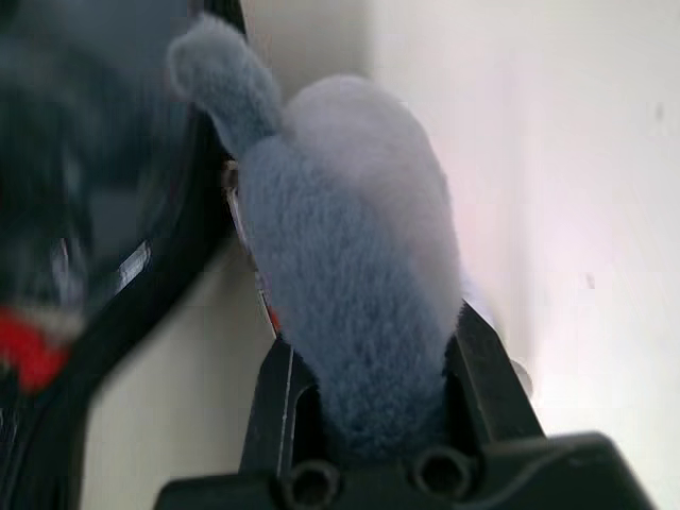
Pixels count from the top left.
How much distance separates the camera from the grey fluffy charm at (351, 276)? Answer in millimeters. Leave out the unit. 59
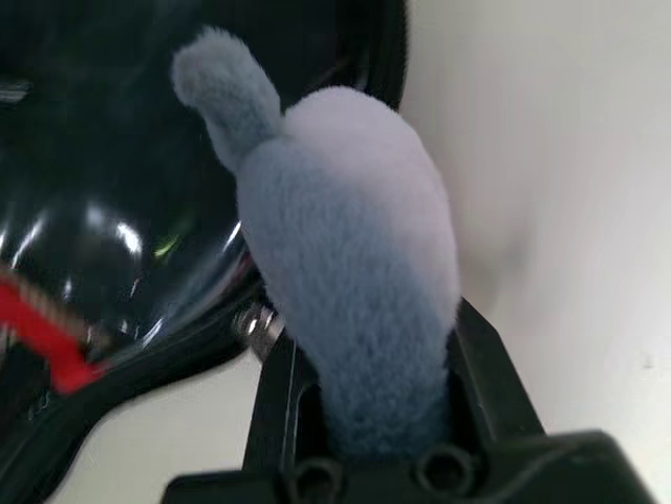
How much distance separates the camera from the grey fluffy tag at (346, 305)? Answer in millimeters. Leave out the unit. 57
